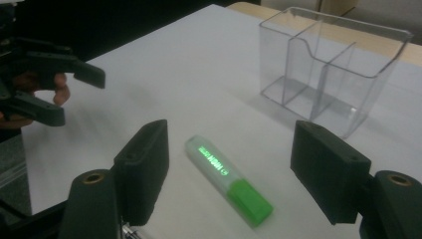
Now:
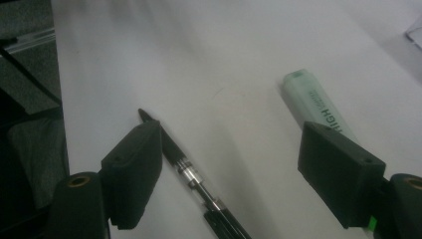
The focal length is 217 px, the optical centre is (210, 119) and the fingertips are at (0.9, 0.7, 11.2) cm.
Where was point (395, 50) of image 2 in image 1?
[257, 104]
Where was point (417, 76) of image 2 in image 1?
[277, 119]
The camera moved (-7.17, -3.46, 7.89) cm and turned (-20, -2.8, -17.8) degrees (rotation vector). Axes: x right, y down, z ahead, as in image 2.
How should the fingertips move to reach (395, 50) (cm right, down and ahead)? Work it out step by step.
Match in image 1: (257, 104)
Lens distortion: small
Without the rotation = (257, 104) rotated by (20, 2.8, 17.8) degrees = (287, 42)
Shift in x = 287 - 395 = -108 px
Pixels from centre = 287 - 210 = 77 px
Depth = (focal length × move right - pixels from centre × move ahead) / shift = (217 × (-7.17) - 77 × 7.89) / (-108) = (-1555.89 - 607.53) / (-108) = -2163.42 / (-108) = 20.0 cm
Right of the camera ≈ 17.2 cm
Down from the camera ≈ -6.5 cm
From the fingertips = (right, down, depth) - fingertips = (17.2, -6.5, 20.0) - (0.9, 0.7, 11.2) = (16.3, -7.2, 8.8) cm
Between the fingers? no
